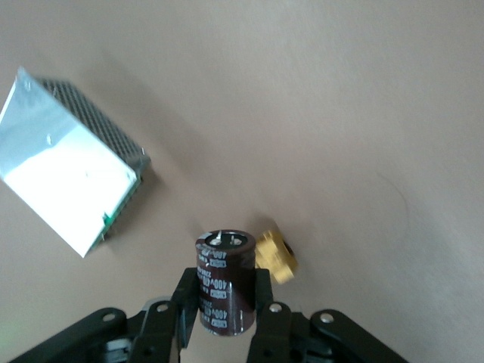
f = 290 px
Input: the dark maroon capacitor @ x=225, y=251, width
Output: 27 millimetres
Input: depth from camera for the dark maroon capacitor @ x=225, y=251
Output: 134 millimetres
